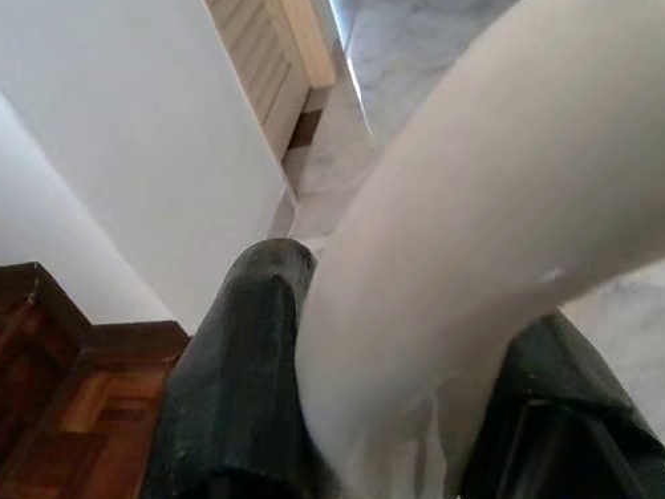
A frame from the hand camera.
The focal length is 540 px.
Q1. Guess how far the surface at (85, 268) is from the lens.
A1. ~0.860m

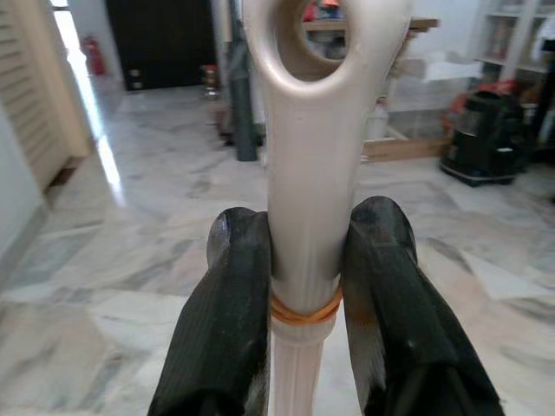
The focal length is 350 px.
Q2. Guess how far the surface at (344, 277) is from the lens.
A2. ~0.093m

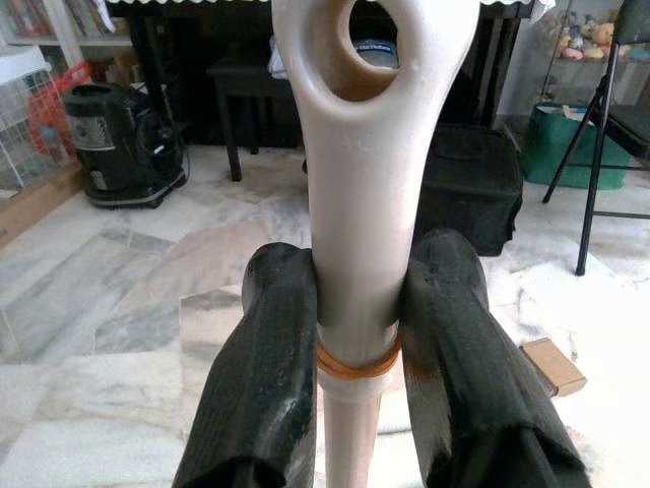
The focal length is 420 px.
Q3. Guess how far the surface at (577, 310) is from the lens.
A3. ~1.089m

